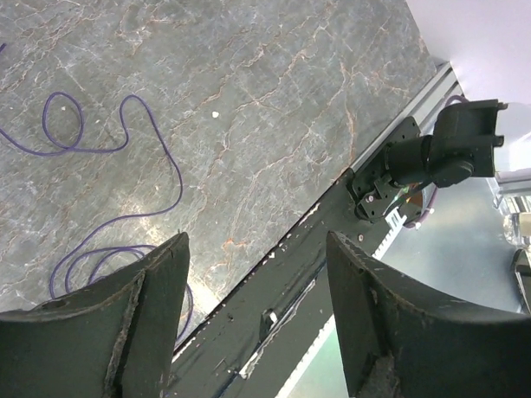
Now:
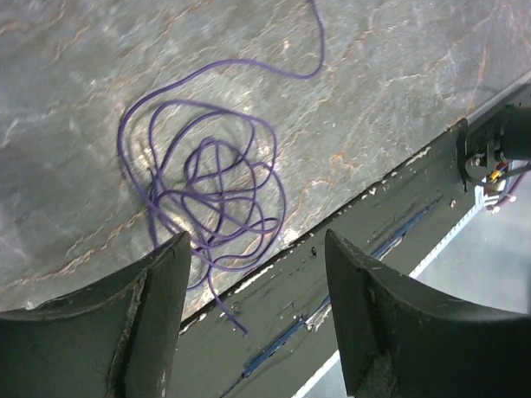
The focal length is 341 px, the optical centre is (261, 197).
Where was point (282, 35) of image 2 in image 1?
[152, 182]
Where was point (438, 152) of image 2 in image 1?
[330, 203]
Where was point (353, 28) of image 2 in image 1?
[210, 153]
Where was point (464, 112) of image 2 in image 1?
[347, 164]
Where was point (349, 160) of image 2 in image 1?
[240, 241]
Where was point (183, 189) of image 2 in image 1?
hidden
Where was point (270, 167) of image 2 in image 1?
hidden
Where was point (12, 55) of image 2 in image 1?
out of view
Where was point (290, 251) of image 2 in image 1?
[207, 322]
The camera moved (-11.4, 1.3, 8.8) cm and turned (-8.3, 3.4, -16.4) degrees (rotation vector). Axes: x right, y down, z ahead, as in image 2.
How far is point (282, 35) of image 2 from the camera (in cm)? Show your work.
In image 1: (152, 182)
Lens distortion: small
With the camera's turn undone = (152, 182) rotated by (8.3, -3.4, 16.4) degrees = (143, 97)
Parallax in x = 143 - 282 = -139 px
Pixels from centre = 143 - 261 = -118 px
Depth = (focal length * move right - pixels from centre * move ahead) / parallax = (341 * (-11.4) - (-118) * 8.8) / (-139) = (-3887.4 - (-1038.4)) / (-139) = -2849 / (-139) = 20.5 cm
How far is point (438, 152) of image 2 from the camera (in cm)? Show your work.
In image 1: (330, 203)
Lens distortion: small
With the camera's turn undone = (330, 203) rotated by (8.3, -3.4, 16.4) degrees = (312, 171)
Parallax in x = 312 - 438 = -126 px
Pixels from centre = 312 - 261 = 51 px
Depth = (focal length * move right - pixels from centre * move ahead) / parallax = (341 * (-11.4) - 51 * 8.8) / (-126) = (-3887.4 - 448.8) / (-126) = -4336.2 / (-126) = 34.4 cm
